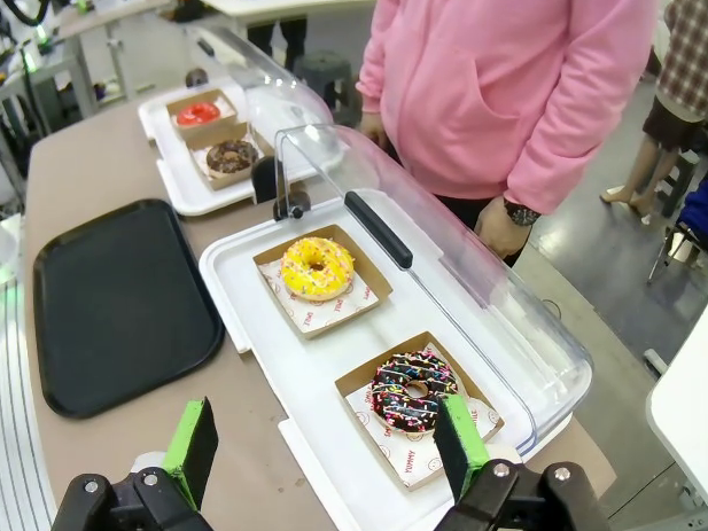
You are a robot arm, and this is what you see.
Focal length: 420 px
- Distance of pixel 404,344 from the lens (inches)?
- Approximately 18.2 inches.
- Distance of pixel 46,72 from the lens (inches)?
- Approximately 54.5 inches.
- Distance of pixel 302,415 from the lens (inches)?
- Approximately 17.0 inches.
- Distance of pixel 687,350 from the lens (inches)?
- Approximately 19.6 inches.
- Distance of pixel 257,14 from the lens (inches)?
- Approximately 53.1 inches.
- Distance of pixel 685,461 from the lens (inches)?
- Approximately 14.9 inches.
- Distance of pixel 239,358 from the lens (inches)?
- Approximately 18.8 inches.
- Judging from the image, how far is pixel 687,350 from pixel 46,72 (inches)?
- Approximately 93.0 inches.
